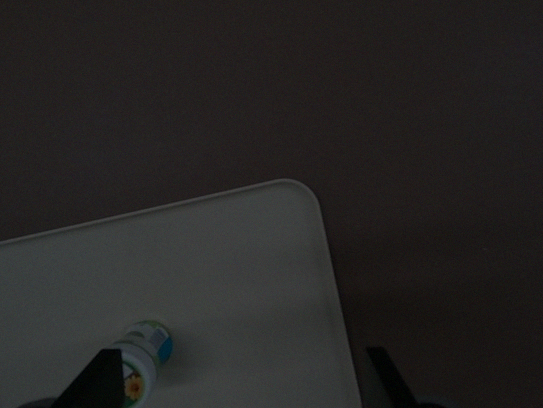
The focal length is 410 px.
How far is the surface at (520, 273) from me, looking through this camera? roughly 40.5 centimetres
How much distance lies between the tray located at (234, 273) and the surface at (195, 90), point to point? roughly 18.2 centimetres
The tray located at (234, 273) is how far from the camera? roughly 40.5 centimetres
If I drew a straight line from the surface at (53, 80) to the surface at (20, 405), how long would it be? roughly 32.8 centimetres
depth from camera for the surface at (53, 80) roughly 39.7 centimetres
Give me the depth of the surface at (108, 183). roughly 40.2 centimetres
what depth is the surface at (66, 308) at roughly 40.7 centimetres
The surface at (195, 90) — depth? roughly 39.7 centimetres
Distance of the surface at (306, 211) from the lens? roughly 40.0 centimetres
